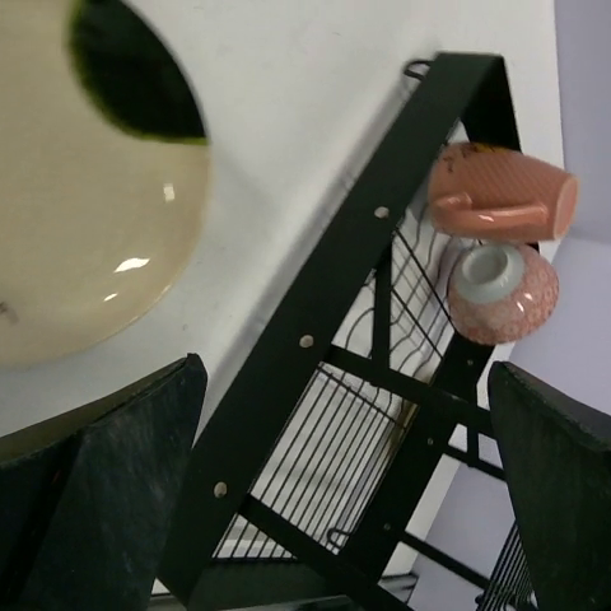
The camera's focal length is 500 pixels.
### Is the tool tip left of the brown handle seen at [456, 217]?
Yes

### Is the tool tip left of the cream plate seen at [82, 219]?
No

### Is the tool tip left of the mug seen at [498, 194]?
Yes

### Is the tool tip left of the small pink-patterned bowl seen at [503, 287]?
Yes

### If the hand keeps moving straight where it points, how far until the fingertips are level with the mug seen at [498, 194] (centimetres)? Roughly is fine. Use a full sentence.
The approach depth from the fingertips to the mug seen at [498, 194] is about 23 centimetres.

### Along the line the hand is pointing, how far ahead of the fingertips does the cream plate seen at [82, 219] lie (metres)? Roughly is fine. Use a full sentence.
Along where the gripper points, the separation between its tips and the cream plate seen at [82, 219] is 0.09 metres.

